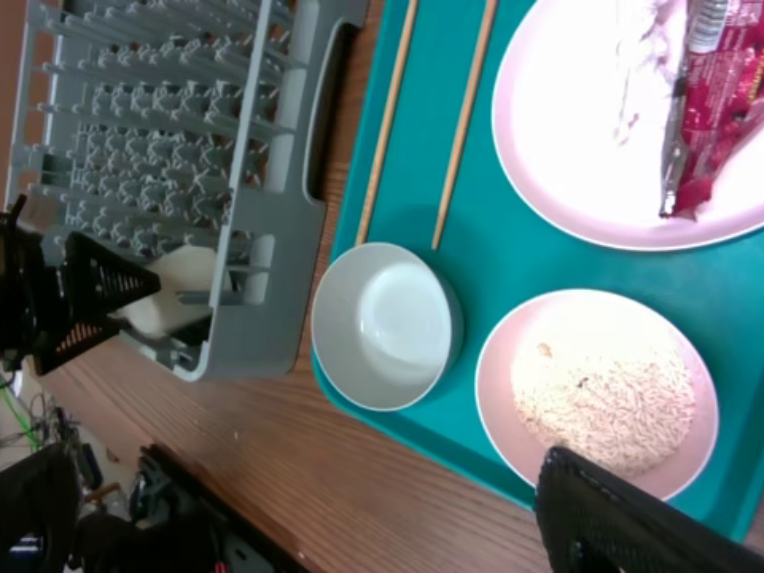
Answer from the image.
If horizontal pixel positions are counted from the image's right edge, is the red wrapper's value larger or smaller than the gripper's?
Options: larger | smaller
smaller
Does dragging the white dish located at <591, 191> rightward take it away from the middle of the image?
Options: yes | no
yes
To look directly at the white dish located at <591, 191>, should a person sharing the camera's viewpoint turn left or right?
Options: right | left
right
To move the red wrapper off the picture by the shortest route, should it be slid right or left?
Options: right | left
right
